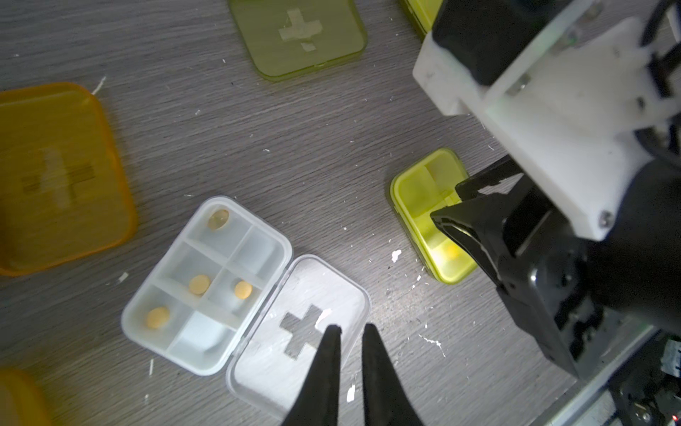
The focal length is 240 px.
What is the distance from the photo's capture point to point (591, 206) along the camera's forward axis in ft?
0.26

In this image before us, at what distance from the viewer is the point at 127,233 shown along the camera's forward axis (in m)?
0.15

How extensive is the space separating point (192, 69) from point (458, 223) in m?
0.21

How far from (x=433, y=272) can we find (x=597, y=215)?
0.446 ft

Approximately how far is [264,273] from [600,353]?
0.606ft

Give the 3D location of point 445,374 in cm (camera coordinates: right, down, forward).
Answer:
(8.5, 13.5, 20.2)

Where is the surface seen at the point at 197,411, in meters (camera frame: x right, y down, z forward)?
(-0.097, 0.126, 0.155)

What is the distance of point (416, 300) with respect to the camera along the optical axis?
20.2cm

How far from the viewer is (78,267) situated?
146 mm

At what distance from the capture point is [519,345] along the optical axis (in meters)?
0.23

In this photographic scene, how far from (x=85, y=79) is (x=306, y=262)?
0.607ft

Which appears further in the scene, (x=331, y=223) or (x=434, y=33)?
(x=331, y=223)

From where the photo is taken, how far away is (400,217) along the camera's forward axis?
0.20m

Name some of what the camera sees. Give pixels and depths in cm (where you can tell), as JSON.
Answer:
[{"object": "open amber lid", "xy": [55, 178]}, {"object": "open olive lid", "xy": [298, 32], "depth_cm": 19.5}]

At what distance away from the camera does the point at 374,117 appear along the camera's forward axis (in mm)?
208

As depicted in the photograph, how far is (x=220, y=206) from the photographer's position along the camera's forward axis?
0.16m

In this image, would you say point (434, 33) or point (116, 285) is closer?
point (434, 33)

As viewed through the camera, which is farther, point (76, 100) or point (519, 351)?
point (519, 351)
